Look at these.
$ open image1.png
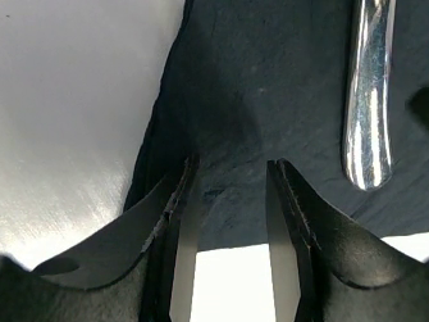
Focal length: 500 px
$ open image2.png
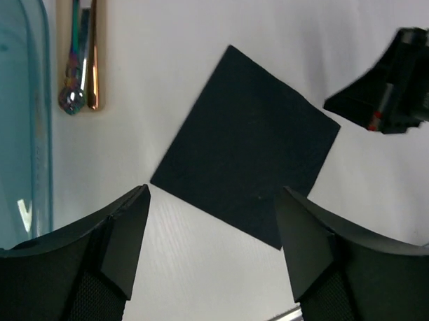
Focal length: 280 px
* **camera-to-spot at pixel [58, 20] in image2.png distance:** 29 centimeters
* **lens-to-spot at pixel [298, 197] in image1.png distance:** 11 centimeters
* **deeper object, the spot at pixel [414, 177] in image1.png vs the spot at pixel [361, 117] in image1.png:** the spot at pixel [414, 177] in image1.png
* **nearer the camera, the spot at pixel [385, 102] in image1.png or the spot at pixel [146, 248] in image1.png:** the spot at pixel [146, 248] in image1.png
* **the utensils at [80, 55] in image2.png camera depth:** 29 centimeters
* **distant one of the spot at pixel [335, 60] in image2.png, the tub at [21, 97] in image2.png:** the spot at pixel [335, 60] in image2.png
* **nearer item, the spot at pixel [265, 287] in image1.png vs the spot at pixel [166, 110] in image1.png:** the spot at pixel [166, 110] in image1.png
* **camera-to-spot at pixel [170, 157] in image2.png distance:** 33 centimeters
